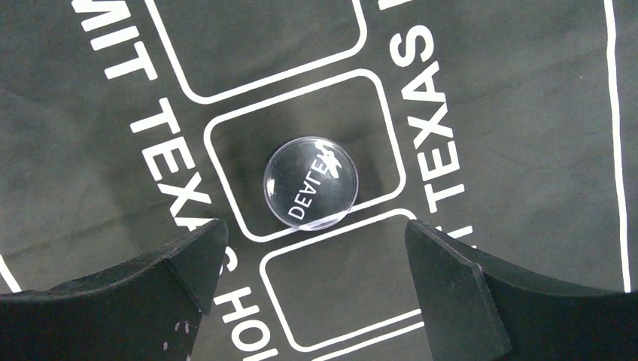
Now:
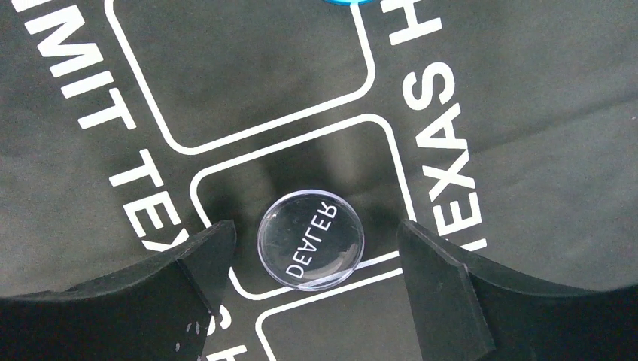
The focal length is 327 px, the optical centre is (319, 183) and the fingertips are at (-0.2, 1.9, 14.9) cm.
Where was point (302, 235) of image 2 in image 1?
[303, 178]
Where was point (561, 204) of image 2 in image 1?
[527, 153]
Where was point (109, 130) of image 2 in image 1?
[132, 80]
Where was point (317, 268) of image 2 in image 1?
[316, 210]
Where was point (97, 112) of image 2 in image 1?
[122, 63]
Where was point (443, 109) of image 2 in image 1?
[424, 66]
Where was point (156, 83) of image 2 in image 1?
[176, 38]
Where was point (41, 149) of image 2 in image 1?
[69, 97]
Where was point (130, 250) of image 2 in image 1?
[146, 193]
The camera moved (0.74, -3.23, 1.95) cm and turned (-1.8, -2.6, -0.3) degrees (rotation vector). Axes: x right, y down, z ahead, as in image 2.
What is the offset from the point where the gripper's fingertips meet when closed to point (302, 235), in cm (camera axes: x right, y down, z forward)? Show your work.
Same point in image 1: (303, 178)
Lens distortion: small
Without the rotation = (303, 178) rotated by (1.8, 2.6, 0.3) degrees = (318, 168)
Parallax in y = 168 - 235 = -67 px
Pixels from centre = 168 - 183 = -15 px
Depth = (focal length * move down - pixels from centre * move ahead) / parallax = (327 * (-3.23) - (-15) * 1.95) / (-67) = (-1056.21 - (-29.25)) / (-67) = -1026.96 / (-67) = 15.3 cm
Right of the camera = (x - centre x) * depth / focal length = (302 - 319) * 15.3 / 327 = -0.8 cm
Down from the camera = (y - centre y) * depth / focal length = (235 - 183) * 15.3 / 327 = 2.4 cm
From the fingertips = (right, down, depth) - fingertips = (-0.8, 2.4, 15.3) - (-0.2, 1.9, 14.9) = (-0.6, 0.5, 0.4) cm
Between the fingers? yes
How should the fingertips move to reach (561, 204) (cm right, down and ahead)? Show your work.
Same point in image 1: (527, 153)
Lens distortion: small
Without the rotation = (527, 153) rotated by (1.8, 2.6, 0.3) degrees = (549, 143)
Parallax in y = 143 - 204 = -61 px
Pixels from centre = 143 - 183 = -40 px
Depth = (focal length * move down - pixels from centre * move ahead) / parallax = (327 * (-3.23) - (-40) * 1.95) / (-61) = (-1056.21 - (-78)) / (-61) = -978.21 / (-61) = 16.0 cm
Right of the camera ≈ 12.0 cm
Down from the camera ≈ 1.0 cm
From the fingertips = (right, down, depth) - fingertips = (12.0, 1.0, 16.0) - (-0.2, 1.9, 14.9) = (12.2, -0.9, 1.1) cm
Between the fingers? no
